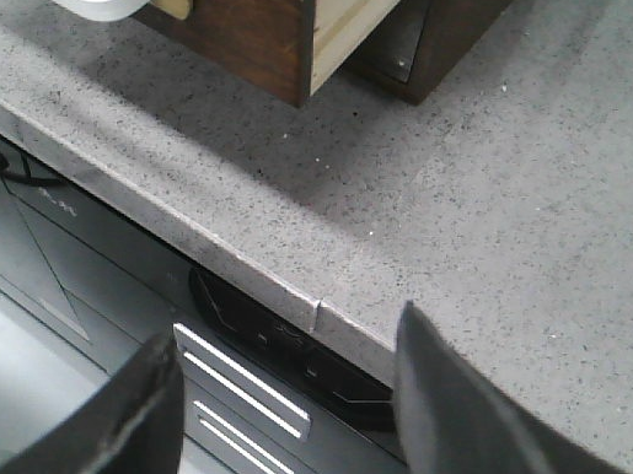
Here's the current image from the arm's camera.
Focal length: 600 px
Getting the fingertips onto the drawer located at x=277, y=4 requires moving 5 mm to the left, 62 mm up and 147 mm forward.
